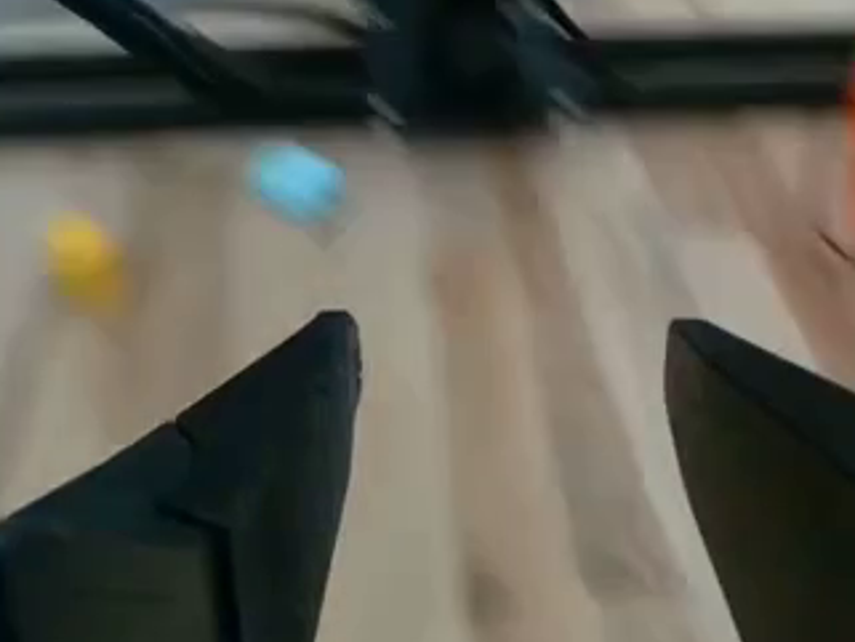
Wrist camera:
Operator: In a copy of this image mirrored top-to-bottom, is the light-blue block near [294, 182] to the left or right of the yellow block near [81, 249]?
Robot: right
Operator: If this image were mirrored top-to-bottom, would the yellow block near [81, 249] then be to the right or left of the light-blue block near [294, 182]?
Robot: left
